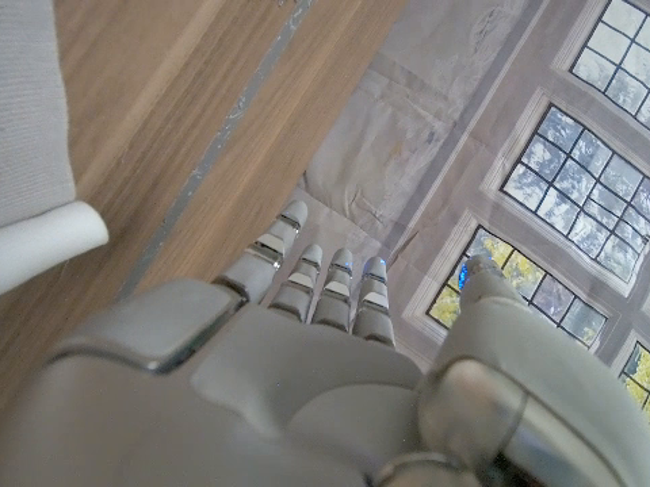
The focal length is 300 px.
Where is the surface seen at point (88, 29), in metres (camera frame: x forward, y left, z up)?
(0.138, 0.098, 0.083)

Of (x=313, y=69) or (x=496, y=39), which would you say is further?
(x=496, y=39)

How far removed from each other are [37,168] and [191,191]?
116 millimetres

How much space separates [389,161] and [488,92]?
0.204 m

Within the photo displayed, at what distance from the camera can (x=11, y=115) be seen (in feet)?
0.427

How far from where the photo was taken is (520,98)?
49.8 cm

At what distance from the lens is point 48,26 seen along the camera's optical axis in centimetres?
12.6

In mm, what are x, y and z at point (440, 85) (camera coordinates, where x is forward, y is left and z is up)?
(517, -204, 254)

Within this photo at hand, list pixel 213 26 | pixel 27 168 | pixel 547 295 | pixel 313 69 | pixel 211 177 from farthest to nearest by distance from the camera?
pixel 547 295 → pixel 313 69 → pixel 211 177 → pixel 213 26 → pixel 27 168

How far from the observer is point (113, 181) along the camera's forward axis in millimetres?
189

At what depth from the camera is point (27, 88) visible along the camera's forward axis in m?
0.130

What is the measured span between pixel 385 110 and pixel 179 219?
0.396 m

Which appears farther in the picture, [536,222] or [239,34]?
[536,222]

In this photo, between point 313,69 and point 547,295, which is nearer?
point 313,69

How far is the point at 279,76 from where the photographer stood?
11.51 inches

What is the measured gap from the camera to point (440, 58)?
0.525 meters

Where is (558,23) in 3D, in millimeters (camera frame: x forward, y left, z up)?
(507, -412, 358)

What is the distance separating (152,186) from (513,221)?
0.508 m

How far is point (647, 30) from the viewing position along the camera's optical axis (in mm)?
496

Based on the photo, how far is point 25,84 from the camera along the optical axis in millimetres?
129

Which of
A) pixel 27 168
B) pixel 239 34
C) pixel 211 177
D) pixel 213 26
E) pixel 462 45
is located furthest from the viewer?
pixel 462 45

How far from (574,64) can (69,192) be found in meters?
0.705

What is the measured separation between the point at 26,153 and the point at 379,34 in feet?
1.672
